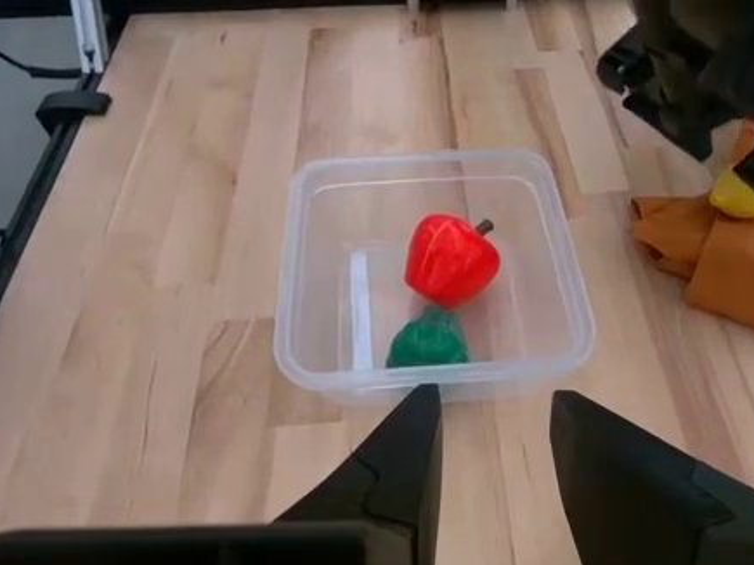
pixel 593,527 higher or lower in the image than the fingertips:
lower
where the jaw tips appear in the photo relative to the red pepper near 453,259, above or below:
below
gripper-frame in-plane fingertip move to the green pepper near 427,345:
1 inch to the left; 3 inches down
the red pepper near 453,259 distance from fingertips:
10 inches
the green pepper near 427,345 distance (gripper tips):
8 inches
